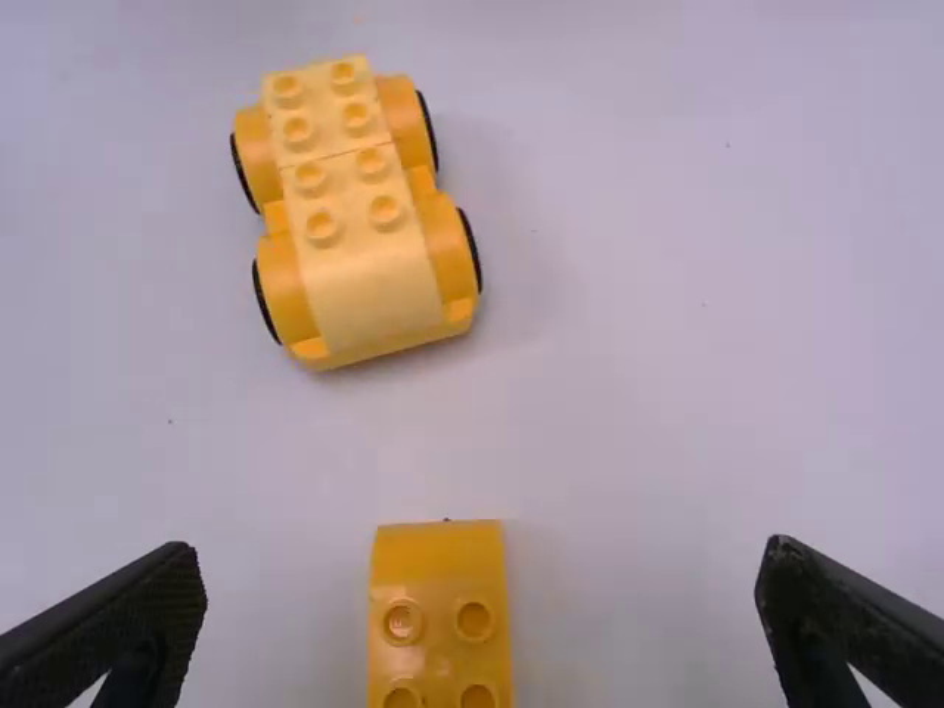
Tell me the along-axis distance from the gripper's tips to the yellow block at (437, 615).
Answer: About 0.7 inches.
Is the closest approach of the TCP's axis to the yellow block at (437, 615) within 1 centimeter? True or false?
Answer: False.
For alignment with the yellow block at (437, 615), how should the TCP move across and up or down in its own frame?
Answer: 0.3 inches to the left; 1.2 inches down.
